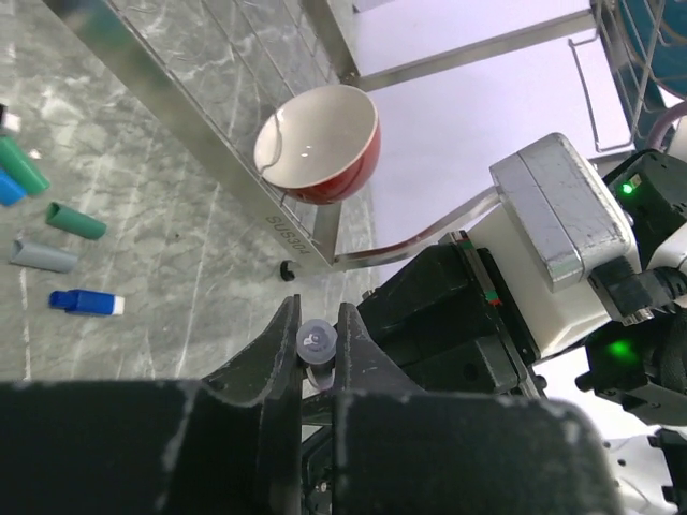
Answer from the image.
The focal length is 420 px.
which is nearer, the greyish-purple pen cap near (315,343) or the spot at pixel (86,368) The greyish-purple pen cap near (315,343).
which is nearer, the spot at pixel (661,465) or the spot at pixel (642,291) The spot at pixel (642,291).
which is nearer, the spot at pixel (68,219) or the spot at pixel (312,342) The spot at pixel (312,342).
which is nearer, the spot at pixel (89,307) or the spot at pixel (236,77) The spot at pixel (89,307).
